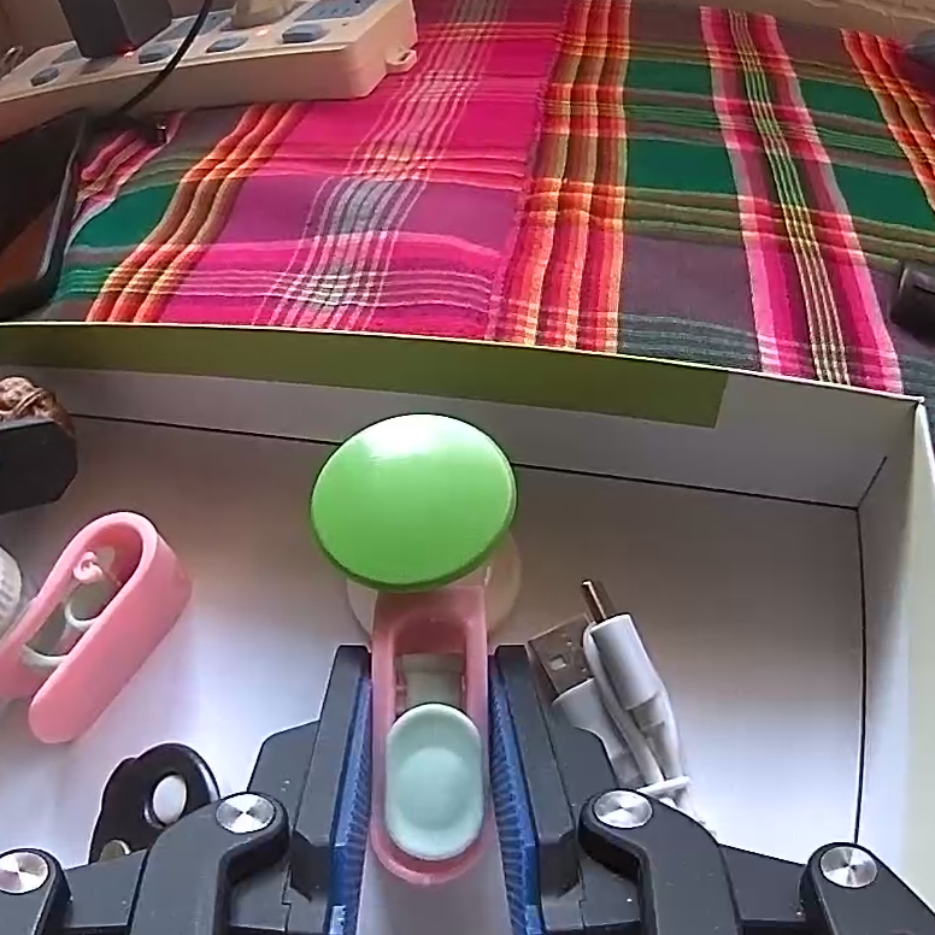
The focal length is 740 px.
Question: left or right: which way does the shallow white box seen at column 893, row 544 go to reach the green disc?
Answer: left

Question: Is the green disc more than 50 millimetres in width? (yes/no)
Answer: no

